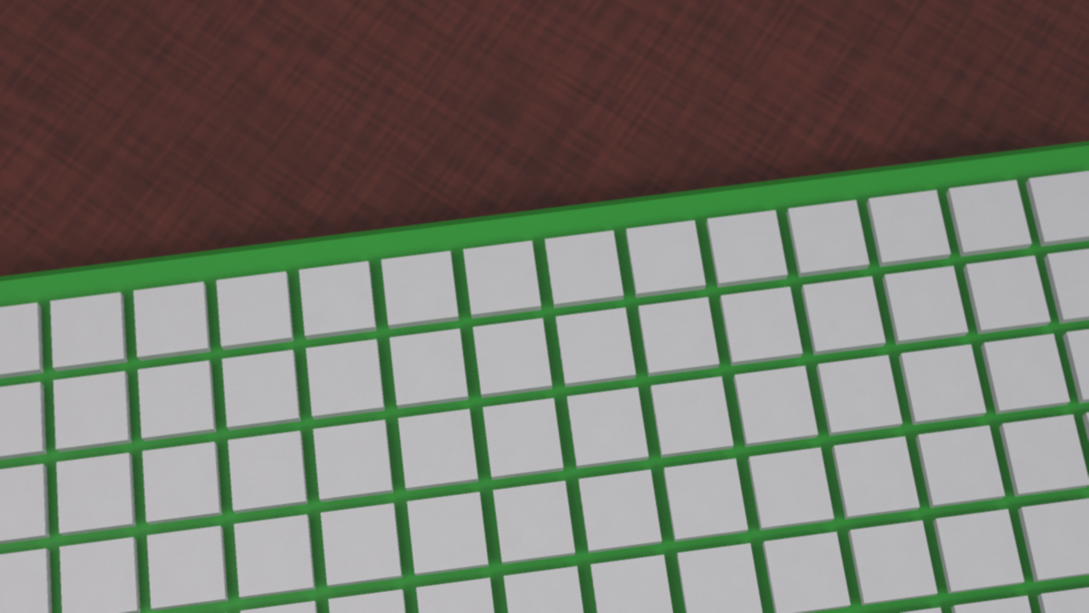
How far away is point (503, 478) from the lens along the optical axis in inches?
14.55

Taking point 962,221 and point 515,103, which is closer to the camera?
point 962,221

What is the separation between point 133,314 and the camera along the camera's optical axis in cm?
38.2

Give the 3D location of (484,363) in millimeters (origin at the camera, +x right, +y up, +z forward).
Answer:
(-14, -13, 375)

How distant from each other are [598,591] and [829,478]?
57 mm

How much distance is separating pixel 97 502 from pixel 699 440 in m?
0.13

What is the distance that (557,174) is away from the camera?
41.1 centimetres

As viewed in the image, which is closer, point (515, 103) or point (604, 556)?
point (604, 556)

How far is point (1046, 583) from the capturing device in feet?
1.19

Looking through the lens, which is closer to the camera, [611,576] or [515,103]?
[611,576]

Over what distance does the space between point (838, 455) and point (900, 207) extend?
62 mm

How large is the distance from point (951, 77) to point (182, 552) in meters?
0.22

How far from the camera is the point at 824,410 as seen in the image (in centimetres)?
37.4

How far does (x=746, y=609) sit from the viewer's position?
357 millimetres

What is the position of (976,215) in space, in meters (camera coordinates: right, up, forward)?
(0.100, 0.021, 0.386)

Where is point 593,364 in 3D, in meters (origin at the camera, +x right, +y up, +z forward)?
(0.011, -0.013, 0.375)

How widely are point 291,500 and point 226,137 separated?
0.10 meters

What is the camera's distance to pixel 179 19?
0.42m

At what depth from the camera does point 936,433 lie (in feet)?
1.21

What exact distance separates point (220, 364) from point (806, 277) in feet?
0.45

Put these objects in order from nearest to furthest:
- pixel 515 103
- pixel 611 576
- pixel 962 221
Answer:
pixel 611 576
pixel 962 221
pixel 515 103

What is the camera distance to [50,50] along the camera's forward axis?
422 mm

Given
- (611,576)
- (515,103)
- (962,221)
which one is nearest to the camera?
(611,576)
